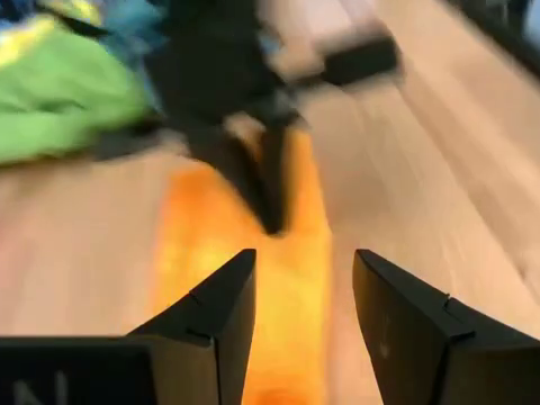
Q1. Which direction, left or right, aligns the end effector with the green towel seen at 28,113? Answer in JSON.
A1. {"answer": "left"}

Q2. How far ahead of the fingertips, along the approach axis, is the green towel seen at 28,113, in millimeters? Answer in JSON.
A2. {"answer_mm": 310}

